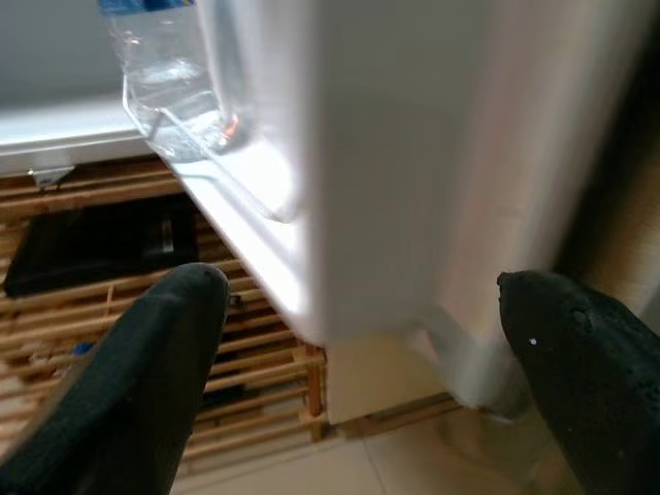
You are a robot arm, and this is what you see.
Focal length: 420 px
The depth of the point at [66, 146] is 18 inches.
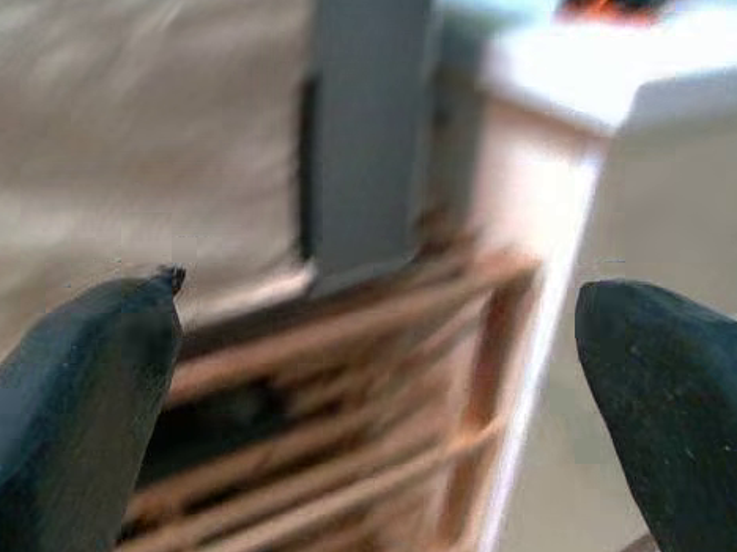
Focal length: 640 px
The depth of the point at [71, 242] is 12 inches.
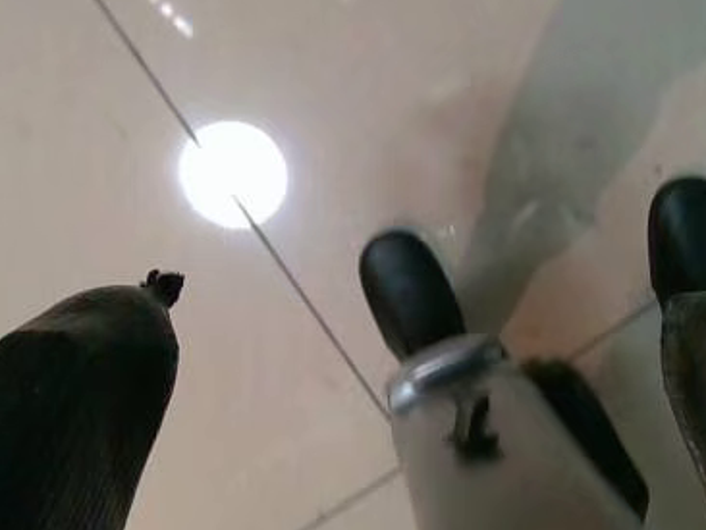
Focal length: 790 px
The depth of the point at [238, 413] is 28 inches.
